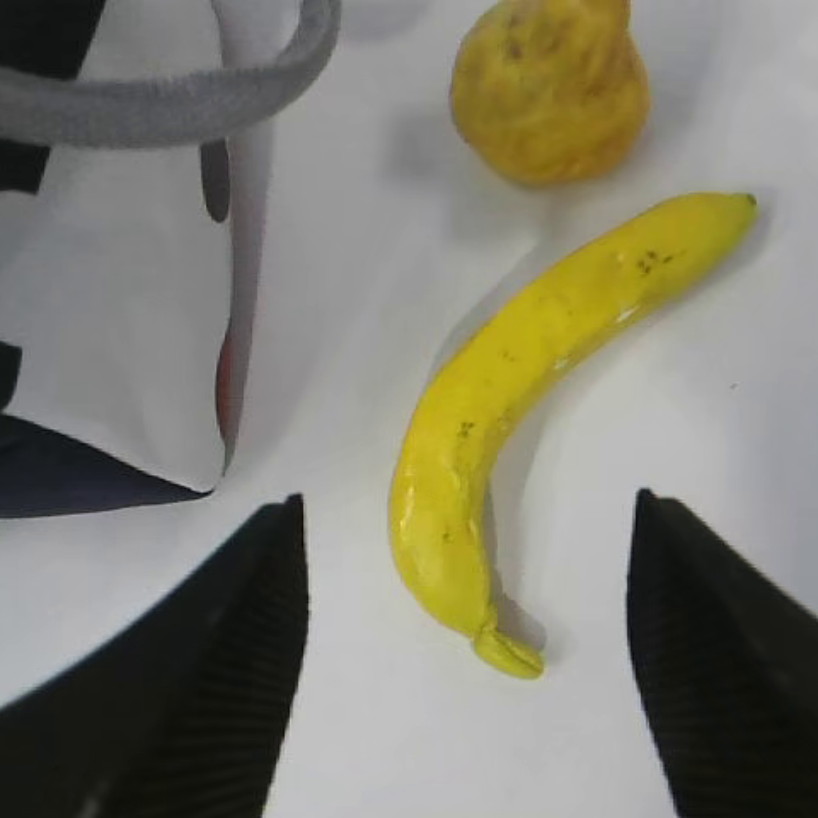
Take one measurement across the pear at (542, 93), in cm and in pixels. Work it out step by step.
Actual size ≈ 7.2 cm
Opposite edges: (450, 93), (650, 93)
Apparent size = 650 - 450 = 200 px
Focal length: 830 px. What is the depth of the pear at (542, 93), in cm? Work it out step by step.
Depth = focal length * actual size / apparent size = 830 * 7.2 / 200 = 29.9 cm
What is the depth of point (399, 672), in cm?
29.5
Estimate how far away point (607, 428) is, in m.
0.312
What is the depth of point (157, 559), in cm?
31.1
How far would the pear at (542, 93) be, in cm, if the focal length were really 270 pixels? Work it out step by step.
Depth = focal length * actual size / apparent size = 270 * 7.2 / 200 = 9.7 cm
